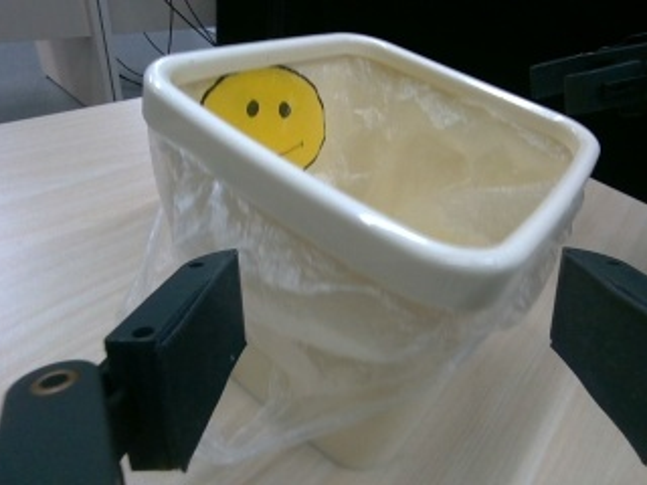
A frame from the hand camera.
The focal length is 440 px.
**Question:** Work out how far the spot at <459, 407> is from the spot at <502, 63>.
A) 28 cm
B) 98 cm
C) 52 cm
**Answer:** B

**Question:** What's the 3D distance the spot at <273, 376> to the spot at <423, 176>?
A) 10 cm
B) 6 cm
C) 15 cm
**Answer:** C

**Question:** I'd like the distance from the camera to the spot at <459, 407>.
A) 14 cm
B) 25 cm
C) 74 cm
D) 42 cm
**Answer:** B

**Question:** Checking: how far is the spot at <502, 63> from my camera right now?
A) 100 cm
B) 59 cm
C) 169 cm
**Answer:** A

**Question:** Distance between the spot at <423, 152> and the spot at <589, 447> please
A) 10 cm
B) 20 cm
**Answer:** B

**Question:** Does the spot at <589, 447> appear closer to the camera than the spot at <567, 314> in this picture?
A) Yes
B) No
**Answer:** B

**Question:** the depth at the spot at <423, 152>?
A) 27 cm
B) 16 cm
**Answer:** A

